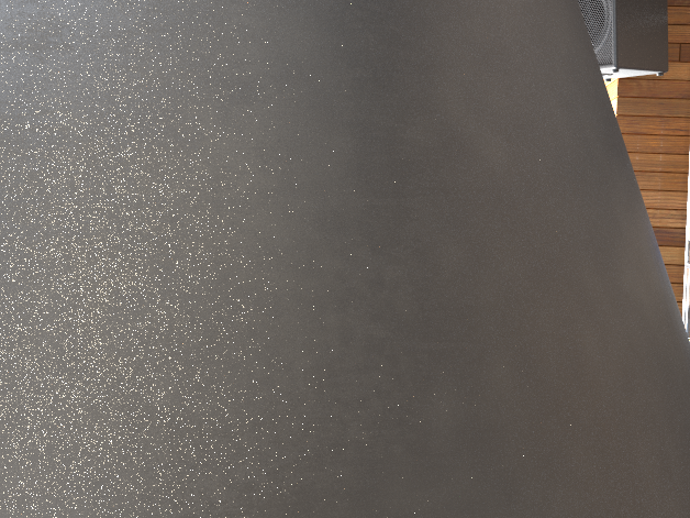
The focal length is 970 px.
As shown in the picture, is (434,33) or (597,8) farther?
(597,8)

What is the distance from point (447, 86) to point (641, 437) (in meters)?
0.28

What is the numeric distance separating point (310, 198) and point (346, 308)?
71 millimetres

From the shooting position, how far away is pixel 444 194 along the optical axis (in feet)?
2.09

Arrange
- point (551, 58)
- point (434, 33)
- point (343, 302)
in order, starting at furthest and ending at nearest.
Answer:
point (551, 58), point (434, 33), point (343, 302)

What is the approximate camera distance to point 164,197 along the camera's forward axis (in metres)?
0.57

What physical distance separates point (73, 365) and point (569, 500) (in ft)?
1.04

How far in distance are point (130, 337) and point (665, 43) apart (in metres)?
4.15

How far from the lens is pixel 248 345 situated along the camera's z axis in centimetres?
56

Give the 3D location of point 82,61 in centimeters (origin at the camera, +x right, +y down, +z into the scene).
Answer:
(-16, -12, 59)

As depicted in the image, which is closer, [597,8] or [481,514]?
[481,514]

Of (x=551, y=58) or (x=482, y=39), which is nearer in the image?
(x=482, y=39)

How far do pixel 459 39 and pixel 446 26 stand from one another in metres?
0.01

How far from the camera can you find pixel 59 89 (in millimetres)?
579

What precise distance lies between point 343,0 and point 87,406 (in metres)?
0.31

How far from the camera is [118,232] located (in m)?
0.56

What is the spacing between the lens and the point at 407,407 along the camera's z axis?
578mm

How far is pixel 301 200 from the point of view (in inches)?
23.2

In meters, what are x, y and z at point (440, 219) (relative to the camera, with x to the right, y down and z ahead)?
(0.06, -0.03, 0.63)

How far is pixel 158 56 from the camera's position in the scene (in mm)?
594

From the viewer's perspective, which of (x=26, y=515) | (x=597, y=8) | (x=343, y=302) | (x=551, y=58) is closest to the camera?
(x=26, y=515)

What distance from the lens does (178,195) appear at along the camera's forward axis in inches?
22.5

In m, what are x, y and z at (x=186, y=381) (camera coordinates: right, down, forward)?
(-0.09, 0.07, 0.54)
